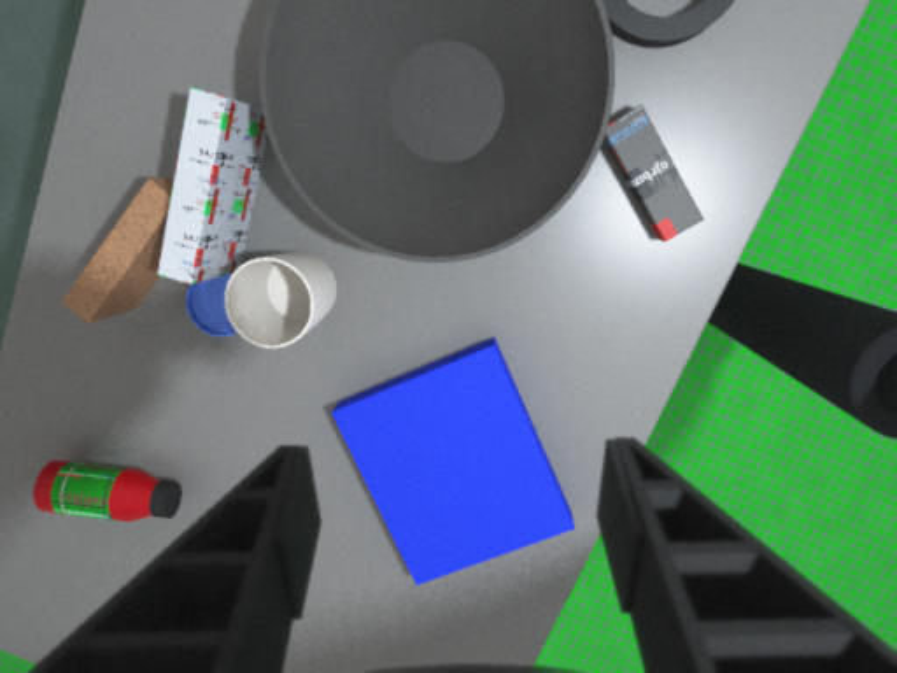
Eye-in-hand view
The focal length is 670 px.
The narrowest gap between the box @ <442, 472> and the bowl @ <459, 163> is 9 cm.
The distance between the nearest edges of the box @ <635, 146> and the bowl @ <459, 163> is 4 cm.
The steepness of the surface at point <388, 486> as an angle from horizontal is 0°.
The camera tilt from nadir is 13°.
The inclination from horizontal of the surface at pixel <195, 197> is 0°.
